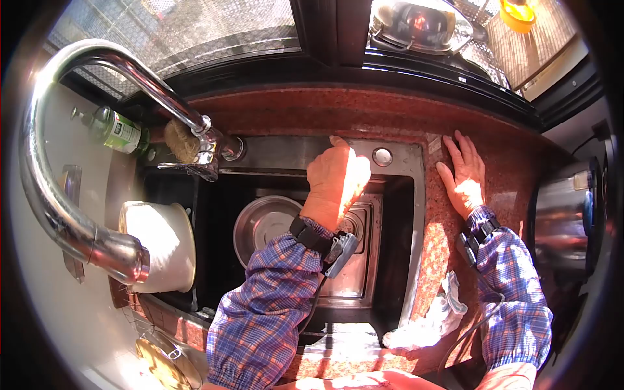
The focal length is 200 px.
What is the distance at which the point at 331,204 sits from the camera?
0.854 ft

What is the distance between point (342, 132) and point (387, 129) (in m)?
0.089

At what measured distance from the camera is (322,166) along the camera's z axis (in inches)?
11.27

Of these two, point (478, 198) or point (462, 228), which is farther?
point (462, 228)

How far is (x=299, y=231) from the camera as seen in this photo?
0.250 metres

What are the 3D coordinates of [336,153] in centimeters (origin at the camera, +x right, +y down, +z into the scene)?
(3.1, -4.8, 28.3)

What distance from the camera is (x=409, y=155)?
0.353 meters

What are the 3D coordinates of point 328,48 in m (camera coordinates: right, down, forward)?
(0.018, -0.181, 0.217)

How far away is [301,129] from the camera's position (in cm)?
36.5

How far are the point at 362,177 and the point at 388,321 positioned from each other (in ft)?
1.221

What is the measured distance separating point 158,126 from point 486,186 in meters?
0.900

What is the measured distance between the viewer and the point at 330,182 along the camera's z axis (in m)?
0.268

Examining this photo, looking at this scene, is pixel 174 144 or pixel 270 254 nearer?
pixel 270 254

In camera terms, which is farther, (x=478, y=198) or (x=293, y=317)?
(x=478, y=198)

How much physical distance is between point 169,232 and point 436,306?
0.559 m

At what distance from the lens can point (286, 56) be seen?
0.784ft

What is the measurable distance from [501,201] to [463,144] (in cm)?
17.5

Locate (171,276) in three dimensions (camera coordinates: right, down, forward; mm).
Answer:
(-307, 192, 311)

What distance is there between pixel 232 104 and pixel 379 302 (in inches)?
23.23

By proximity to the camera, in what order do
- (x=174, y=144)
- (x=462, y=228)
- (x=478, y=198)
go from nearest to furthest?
(x=478, y=198) → (x=462, y=228) → (x=174, y=144)

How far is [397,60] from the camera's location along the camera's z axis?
29.8 cm

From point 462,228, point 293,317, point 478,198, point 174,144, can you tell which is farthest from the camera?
point 174,144

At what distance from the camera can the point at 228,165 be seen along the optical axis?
1.260ft
